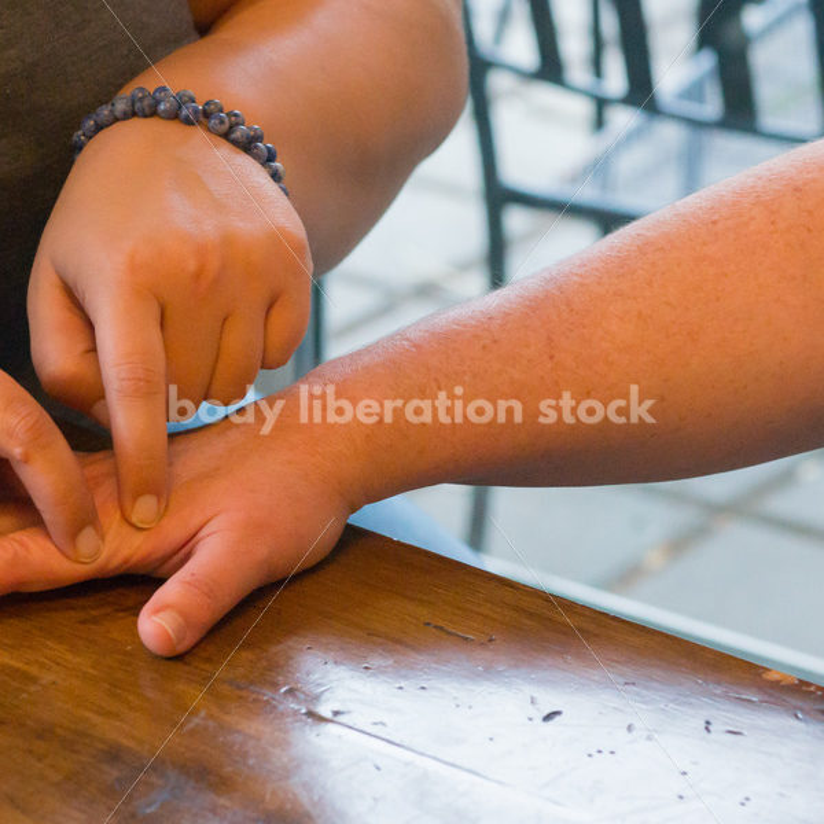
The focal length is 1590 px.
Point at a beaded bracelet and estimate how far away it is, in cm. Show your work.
Location: (187, 117)
Edge pixels: (96, 109), (275, 150)
Apparent span = √((275 - 96)² + (150 - 109)²) = 184 px
Actual span ≈ 6.2 cm
Distance = focal length · actual span / apparent span = 1590 · 6.2 / 184 = 53.6 cm
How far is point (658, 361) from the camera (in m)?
0.504
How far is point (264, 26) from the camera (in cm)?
59.9
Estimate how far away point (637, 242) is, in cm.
51.6
